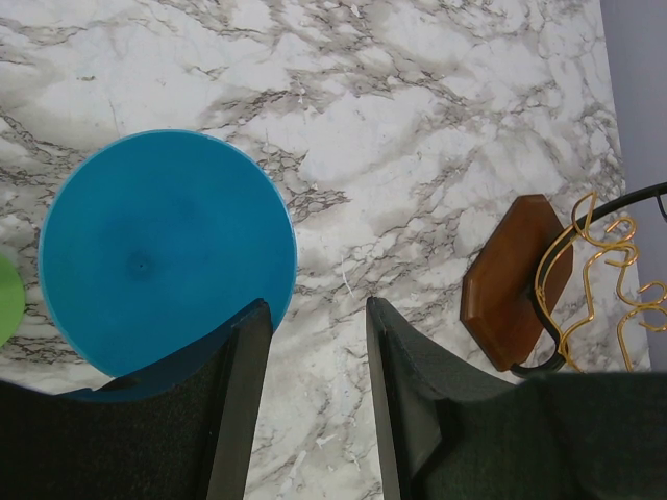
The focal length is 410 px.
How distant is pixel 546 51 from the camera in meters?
0.563

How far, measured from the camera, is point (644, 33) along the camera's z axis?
0.645 metres

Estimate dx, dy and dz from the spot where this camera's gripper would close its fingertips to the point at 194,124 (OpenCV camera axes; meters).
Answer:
(-0.099, -0.116, 0.153)

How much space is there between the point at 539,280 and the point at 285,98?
0.343 metres

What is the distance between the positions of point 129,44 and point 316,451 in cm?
34.0

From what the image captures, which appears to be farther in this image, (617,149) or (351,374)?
(617,149)

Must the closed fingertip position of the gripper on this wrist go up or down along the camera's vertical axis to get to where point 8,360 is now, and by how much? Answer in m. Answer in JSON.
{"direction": "down", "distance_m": 0.043}

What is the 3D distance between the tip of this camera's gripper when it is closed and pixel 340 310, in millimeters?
212

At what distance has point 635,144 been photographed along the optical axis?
0.666 metres

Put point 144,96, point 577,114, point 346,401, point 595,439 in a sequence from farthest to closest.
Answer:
point 577,114 > point 346,401 > point 144,96 > point 595,439

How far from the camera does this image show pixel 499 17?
0.510m

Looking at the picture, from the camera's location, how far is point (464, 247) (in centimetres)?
44.8

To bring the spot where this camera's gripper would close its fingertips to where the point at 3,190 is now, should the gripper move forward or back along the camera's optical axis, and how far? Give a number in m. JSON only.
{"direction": "forward", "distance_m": 0.091}

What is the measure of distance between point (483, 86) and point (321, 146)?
248 mm

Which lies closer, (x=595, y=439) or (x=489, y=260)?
(x=595, y=439)

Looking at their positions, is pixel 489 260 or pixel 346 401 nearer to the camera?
pixel 346 401

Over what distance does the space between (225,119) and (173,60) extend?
0.053m

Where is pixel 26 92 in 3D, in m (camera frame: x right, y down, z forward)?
(-0.191, -0.101, 0.249)

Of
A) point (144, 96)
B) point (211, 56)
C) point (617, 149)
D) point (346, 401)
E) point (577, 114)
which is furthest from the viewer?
point (617, 149)

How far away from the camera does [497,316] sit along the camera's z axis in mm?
448

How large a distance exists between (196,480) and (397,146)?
0.375 metres

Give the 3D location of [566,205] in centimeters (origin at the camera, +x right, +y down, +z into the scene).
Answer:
(31.8, -6.9, 56.3)

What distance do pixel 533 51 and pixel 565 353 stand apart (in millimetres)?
407

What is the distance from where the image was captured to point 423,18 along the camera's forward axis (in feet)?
1.436

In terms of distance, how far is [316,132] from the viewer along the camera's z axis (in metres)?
0.357

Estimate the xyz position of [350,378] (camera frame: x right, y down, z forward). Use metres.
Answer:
(0.012, 0.108, 0.360)

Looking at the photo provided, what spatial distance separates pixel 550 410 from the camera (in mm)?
32
